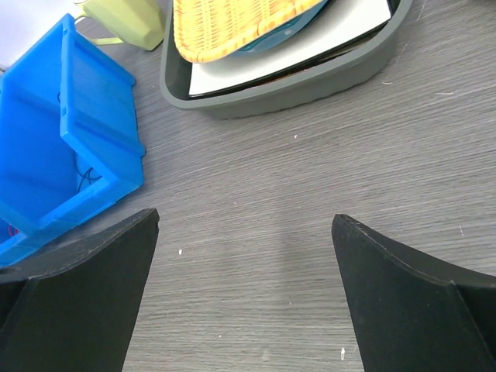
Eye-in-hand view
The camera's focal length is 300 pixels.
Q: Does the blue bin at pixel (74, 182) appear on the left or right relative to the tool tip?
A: left
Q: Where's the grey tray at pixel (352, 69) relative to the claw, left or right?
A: right
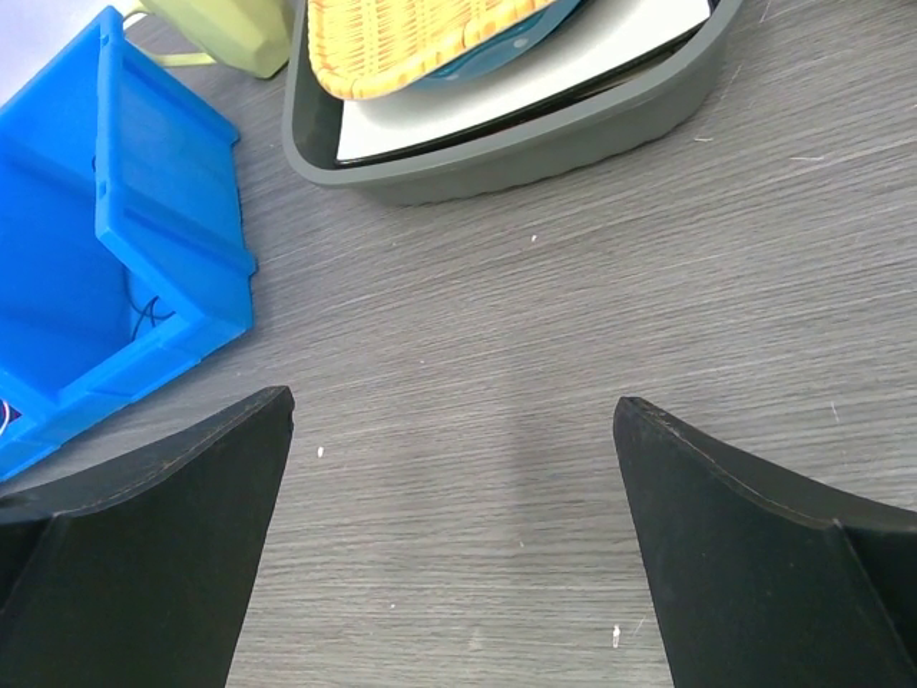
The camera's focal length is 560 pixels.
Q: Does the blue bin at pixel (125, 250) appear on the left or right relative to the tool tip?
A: left
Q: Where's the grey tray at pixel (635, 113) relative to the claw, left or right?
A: right
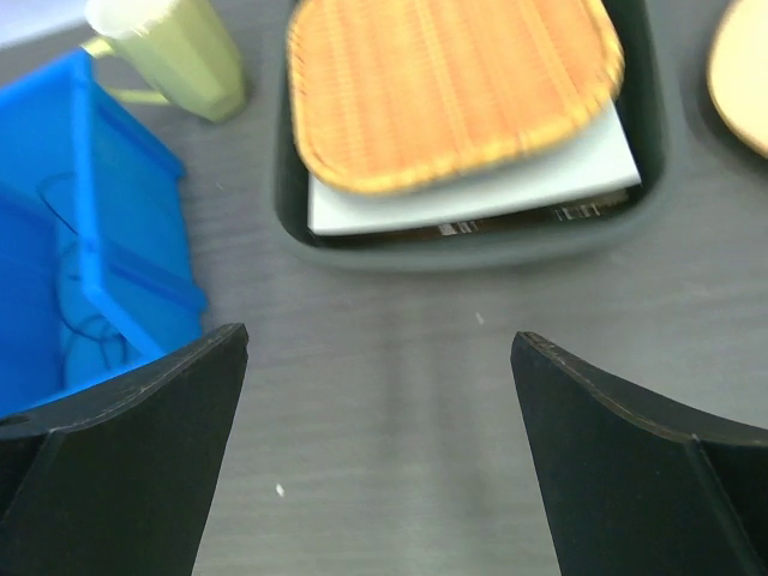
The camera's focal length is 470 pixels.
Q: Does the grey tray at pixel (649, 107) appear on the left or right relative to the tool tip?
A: right
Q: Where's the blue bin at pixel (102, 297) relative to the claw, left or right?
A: left
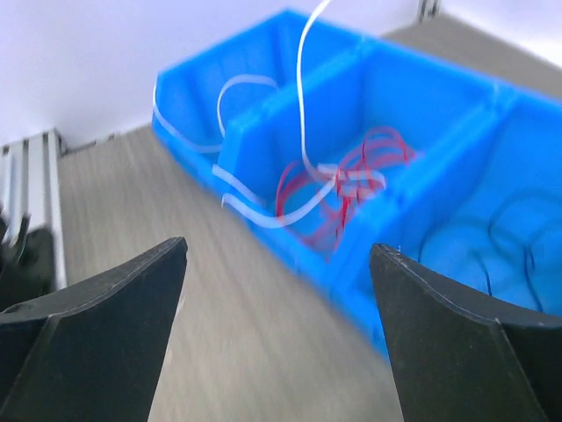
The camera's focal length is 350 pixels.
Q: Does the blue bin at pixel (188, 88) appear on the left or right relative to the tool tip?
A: left
